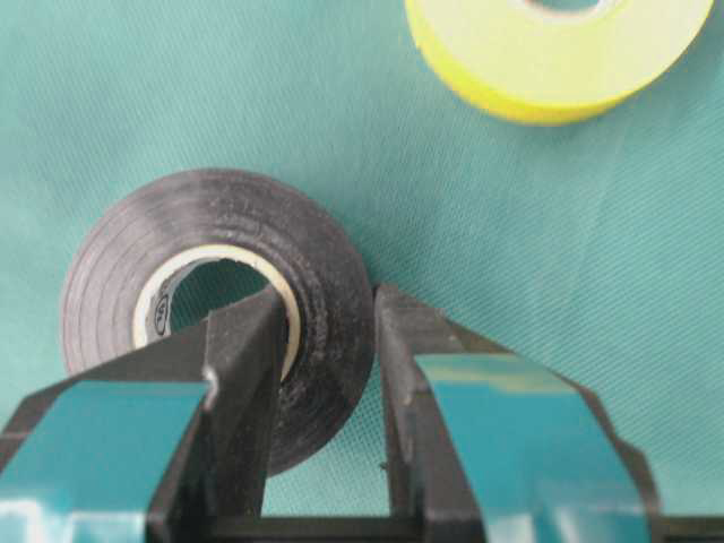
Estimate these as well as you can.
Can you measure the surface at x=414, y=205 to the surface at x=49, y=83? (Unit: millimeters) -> Roughly 101 millimeters in a straight line.
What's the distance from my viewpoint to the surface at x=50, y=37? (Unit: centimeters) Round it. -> It's 19 centimeters away.
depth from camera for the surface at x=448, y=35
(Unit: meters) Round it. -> Its depth is about 0.17 meters.
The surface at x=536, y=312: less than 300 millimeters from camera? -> yes
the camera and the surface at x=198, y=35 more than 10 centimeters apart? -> yes
